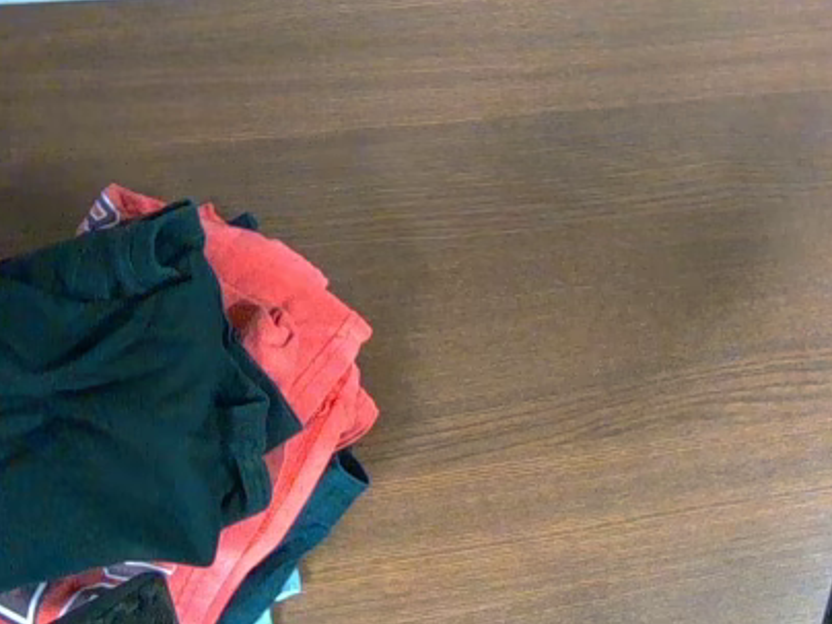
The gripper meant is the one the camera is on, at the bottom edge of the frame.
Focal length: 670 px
Input: How far to the side of the end effector does the clothes at [89, 410] lie? Tell me briefly.
Output: 19.8cm left, more or less.
Input: Quick one: fingertip distance to the red shirt at [291, 336]? Tell me briefly.
Output: Something like 30.5cm.
Input: How much farther forward along the gripper's axis is the clothes at [89, 410] than the fingertips? Tell me briefly.
Output: 20.3cm more.
